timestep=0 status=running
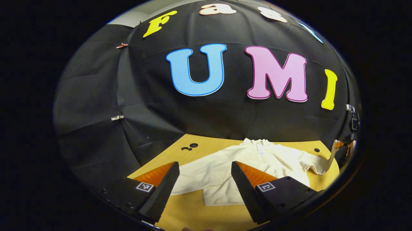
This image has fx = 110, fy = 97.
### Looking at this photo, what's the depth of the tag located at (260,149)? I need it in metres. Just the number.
0.506

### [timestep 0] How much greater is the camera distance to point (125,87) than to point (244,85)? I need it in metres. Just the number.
0.127

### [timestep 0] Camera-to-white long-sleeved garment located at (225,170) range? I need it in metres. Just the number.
0.382

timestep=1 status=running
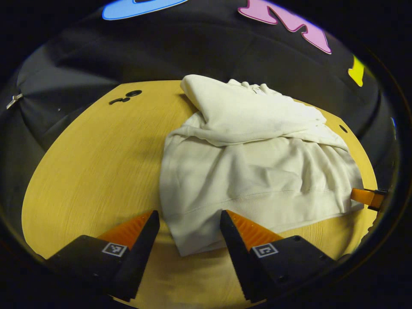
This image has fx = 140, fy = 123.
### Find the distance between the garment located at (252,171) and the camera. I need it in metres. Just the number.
0.177

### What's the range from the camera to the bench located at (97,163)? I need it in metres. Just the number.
0.178

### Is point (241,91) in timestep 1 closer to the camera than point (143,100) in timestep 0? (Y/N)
Y

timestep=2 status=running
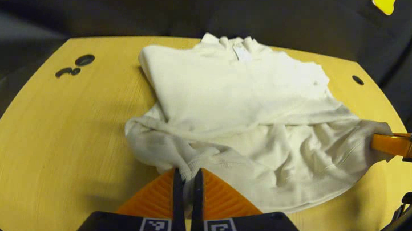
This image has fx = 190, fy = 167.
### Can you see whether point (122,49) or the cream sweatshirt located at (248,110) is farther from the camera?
point (122,49)

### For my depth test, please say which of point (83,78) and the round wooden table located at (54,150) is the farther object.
point (83,78)

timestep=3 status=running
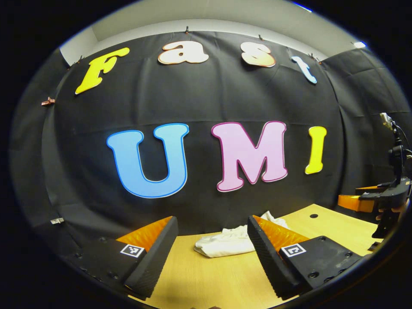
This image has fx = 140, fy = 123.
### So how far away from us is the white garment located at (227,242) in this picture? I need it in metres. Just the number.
0.503

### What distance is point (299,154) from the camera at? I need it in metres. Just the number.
0.557

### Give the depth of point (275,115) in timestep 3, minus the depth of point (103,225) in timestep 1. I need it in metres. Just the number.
0.412

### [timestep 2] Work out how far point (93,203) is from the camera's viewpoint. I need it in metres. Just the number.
0.182

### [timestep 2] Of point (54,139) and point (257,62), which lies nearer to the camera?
point (54,139)

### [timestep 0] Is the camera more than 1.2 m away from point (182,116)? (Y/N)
N

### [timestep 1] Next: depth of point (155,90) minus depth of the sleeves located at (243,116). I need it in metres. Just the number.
0.116

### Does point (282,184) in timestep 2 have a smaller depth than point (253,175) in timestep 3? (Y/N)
Y

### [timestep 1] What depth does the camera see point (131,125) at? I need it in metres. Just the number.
0.250

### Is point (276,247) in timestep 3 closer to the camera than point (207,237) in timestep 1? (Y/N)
Y

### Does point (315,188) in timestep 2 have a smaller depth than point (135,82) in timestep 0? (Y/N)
Y

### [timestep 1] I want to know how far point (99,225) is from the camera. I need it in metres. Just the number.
0.113

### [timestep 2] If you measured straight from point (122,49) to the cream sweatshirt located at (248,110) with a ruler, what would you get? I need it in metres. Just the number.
0.364

